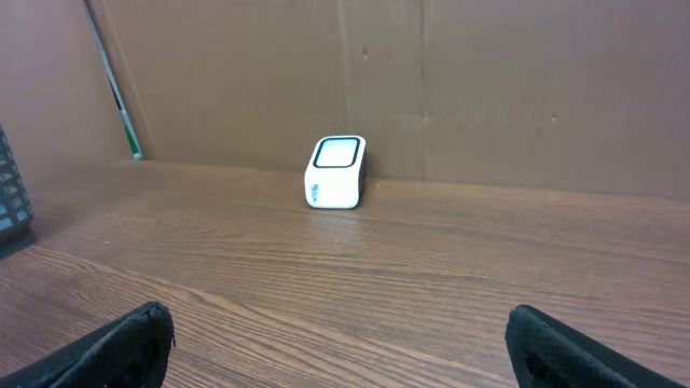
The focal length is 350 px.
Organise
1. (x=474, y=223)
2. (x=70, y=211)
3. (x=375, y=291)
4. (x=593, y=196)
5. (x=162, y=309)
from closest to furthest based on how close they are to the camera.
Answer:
1. (x=162, y=309)
2. (x=375, y=291)
3. (x=474, y=223)
4. (x=593, y=196)
5. (x=70, y=211)

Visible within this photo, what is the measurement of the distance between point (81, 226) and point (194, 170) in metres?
0.273

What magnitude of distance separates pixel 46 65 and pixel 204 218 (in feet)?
2.180

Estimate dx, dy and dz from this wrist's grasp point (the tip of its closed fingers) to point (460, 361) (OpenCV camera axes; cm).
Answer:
(10.0, 10.7, 19.6)

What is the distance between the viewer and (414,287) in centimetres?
38.1

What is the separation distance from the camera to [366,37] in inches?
23.00

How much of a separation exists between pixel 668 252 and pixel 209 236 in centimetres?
58.5

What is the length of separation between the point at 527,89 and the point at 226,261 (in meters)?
0.493

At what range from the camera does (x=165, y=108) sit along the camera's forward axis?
888mm

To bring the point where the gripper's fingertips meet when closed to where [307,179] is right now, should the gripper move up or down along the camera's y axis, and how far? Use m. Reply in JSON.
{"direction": "up", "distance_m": 0.056}

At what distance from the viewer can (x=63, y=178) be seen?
89.4 centimetres

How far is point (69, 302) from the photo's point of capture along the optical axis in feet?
1.376

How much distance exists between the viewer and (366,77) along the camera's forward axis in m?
0.613

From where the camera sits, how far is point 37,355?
347 mm

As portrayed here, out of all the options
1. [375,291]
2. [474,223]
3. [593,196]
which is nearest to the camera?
[375,291]

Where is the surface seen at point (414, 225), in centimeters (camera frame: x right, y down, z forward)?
(10.3, 4.7, 49.9)

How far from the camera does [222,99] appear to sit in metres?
0.787

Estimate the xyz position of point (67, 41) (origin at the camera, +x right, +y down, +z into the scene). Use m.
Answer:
(-0.700, -0.385, 0.883)

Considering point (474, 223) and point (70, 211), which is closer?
point (474, 223)

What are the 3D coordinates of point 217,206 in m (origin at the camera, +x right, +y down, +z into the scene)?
(-0.225, 0.025, 0.630)

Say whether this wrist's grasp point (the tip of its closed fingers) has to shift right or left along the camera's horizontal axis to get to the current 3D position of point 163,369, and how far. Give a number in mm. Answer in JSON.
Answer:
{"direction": "left", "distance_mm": 47}

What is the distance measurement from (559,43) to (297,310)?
485 millimetres

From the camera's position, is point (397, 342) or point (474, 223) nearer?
point (397, 342)

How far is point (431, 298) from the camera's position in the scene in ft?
1.191

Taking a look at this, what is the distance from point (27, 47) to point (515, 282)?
1.121m

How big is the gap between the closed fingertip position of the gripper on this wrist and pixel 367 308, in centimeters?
27.8
